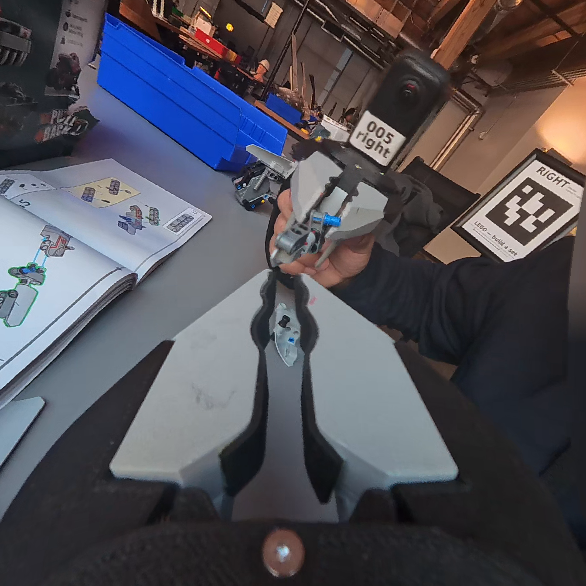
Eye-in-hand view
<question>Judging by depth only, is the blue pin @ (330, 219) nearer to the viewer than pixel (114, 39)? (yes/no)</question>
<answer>Yes</answer>
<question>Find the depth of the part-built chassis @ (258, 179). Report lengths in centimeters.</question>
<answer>50.3 cm</answer>
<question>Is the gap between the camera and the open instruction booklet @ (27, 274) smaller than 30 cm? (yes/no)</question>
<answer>Yes</answer>
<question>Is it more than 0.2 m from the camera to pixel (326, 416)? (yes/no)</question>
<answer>No</answer>
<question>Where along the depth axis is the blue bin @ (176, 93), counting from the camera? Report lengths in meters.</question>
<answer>0.566 m</answer>
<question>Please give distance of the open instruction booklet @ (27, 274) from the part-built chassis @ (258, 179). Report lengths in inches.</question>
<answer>14.4 in</answer>
